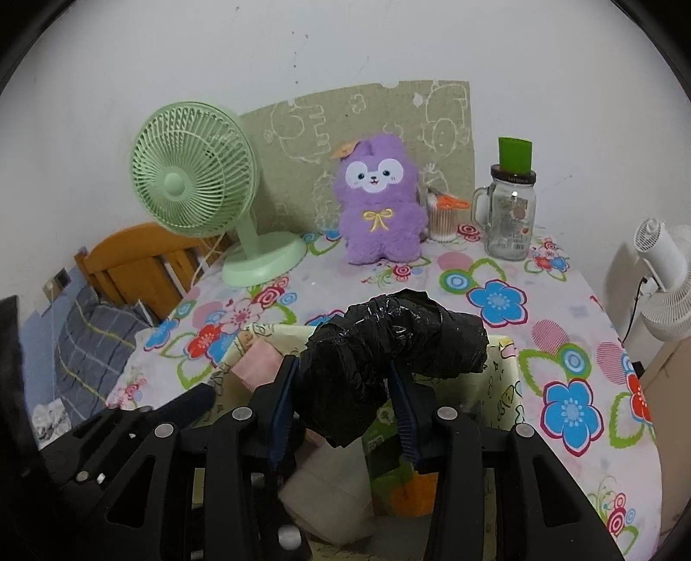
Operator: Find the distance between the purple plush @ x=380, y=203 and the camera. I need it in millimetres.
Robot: 370
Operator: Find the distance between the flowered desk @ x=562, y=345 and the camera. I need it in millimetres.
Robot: 221
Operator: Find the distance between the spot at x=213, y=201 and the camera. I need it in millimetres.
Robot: 307
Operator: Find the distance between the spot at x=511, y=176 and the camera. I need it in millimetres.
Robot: 281
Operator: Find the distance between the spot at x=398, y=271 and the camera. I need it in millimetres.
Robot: 386
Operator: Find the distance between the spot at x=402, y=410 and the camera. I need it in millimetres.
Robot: 85
